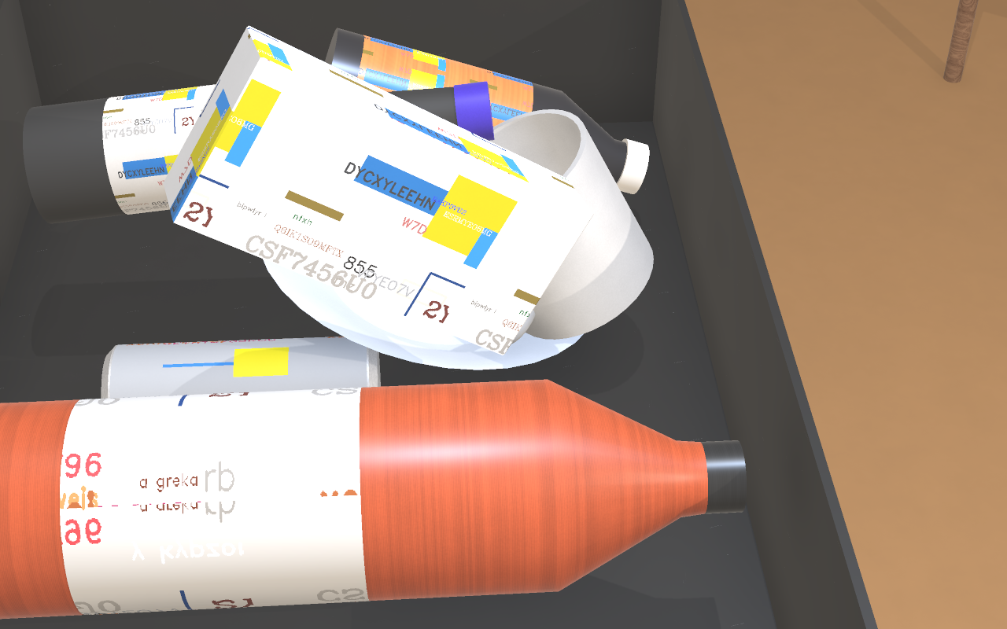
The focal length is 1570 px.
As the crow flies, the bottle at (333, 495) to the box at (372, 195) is 0.138 m.
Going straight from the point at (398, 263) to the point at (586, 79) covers 0.355 m.
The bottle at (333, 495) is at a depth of 0.605 m.
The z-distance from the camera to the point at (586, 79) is 1.005 m.
